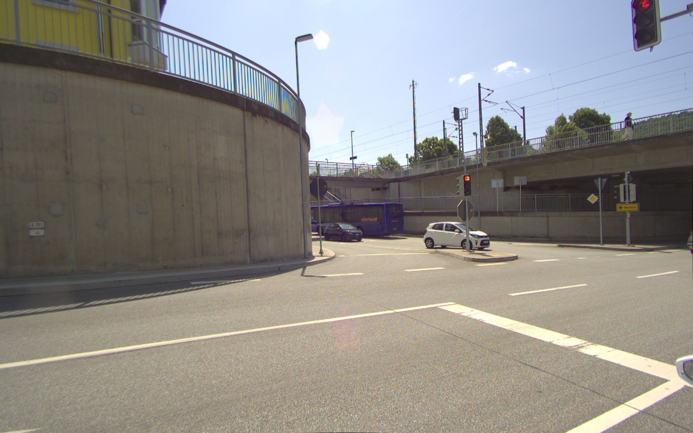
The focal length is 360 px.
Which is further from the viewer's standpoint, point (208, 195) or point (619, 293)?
point (208, 195)

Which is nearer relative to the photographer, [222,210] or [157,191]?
[157,191]

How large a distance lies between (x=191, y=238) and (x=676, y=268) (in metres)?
14.5

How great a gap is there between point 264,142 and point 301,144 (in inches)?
139

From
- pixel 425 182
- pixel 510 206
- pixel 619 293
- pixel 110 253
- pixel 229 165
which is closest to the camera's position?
pixel 619 293

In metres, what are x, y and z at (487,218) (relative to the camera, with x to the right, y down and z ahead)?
(11.38, -0.05, 29.20)

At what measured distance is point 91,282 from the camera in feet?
22.7

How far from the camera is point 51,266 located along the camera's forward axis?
7.41 meters

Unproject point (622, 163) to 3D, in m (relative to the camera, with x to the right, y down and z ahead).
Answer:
(18.95, -3.72, 24.68)

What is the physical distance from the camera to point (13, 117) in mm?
7120

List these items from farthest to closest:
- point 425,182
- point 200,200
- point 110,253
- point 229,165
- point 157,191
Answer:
point 425,182 → point 229,165 → point 200,200 → point 157,191 → point 110,253

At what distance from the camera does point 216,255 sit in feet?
32.7

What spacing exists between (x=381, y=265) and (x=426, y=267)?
1.36 m

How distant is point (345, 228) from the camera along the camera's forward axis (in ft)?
91.0

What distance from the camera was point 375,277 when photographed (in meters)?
8.57

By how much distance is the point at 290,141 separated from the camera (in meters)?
13.8

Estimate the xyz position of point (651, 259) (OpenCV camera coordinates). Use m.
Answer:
(11.32, 1.46, 13.30)

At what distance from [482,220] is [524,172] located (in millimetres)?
5342

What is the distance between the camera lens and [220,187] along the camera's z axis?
399 inches

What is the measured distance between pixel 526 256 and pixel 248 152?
434 inches

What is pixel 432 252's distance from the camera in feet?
52.3

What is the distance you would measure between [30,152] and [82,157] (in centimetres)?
86
